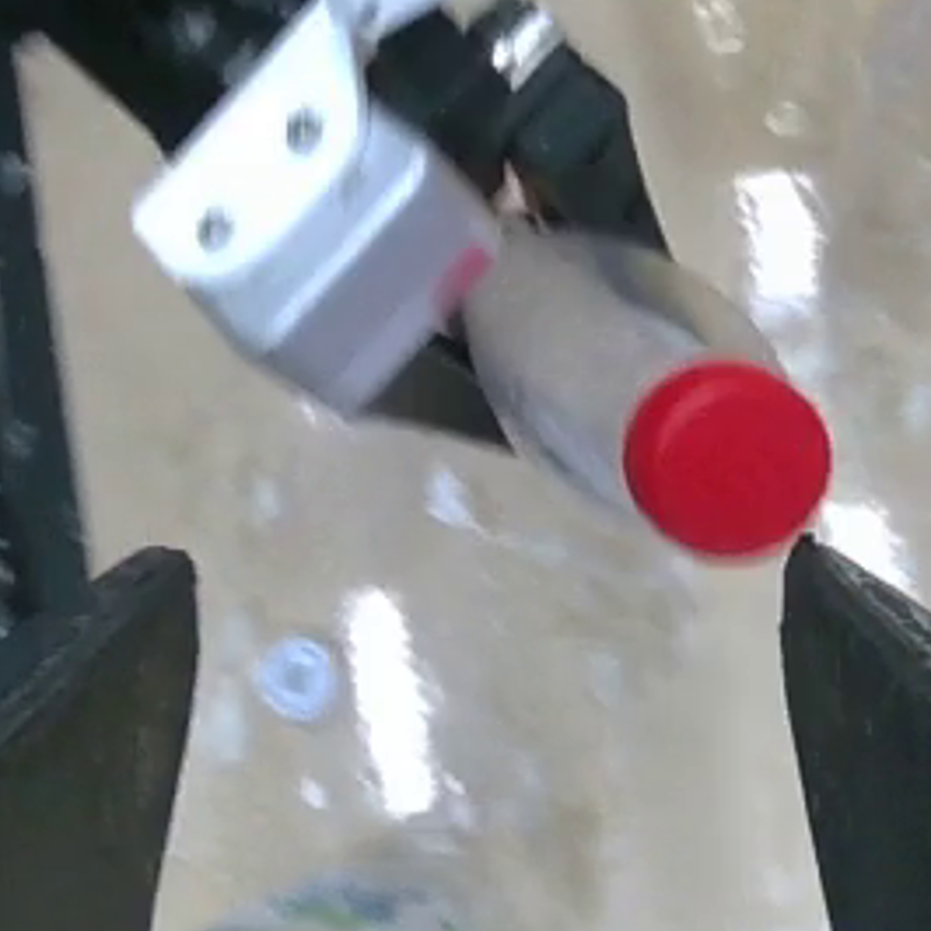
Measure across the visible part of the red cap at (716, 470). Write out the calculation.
Real size: about 3.0 cm
Edge pixels: (658, 529), (797, 390)
Size in pixels = sqrt((797 - 658)^2 + (529 - 390)^2) = 197 px
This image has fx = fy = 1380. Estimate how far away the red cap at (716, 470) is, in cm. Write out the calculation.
Distance = focal length * real size / size in pixels = 1380 * 3.0 / 197 = 21.0 cm
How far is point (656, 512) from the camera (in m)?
0.214
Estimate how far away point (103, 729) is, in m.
0.115
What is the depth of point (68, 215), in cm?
54.9
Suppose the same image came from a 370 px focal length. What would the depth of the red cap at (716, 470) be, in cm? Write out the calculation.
Distance = focal length * real size / size in pixels = 370 * 3.0 / 197 = 5.6 cm
